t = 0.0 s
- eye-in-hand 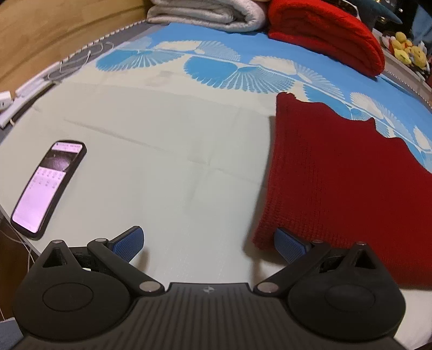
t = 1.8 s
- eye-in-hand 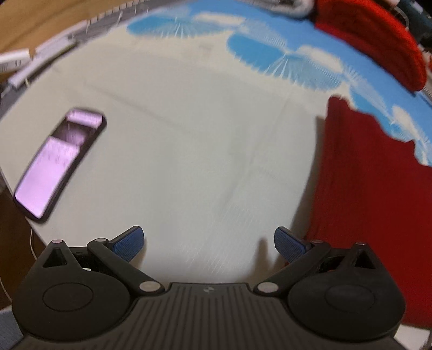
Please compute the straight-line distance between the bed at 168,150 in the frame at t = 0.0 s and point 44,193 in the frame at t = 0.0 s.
0.195 m.

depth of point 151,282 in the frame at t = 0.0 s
0.063 m.

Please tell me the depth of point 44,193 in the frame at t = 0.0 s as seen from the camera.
0.214 m.

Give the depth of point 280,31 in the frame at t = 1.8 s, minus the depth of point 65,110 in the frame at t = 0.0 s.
0.116 m.

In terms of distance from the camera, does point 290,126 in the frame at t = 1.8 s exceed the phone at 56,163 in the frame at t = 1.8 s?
Yes.

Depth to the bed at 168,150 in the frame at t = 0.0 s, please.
0.280 m.

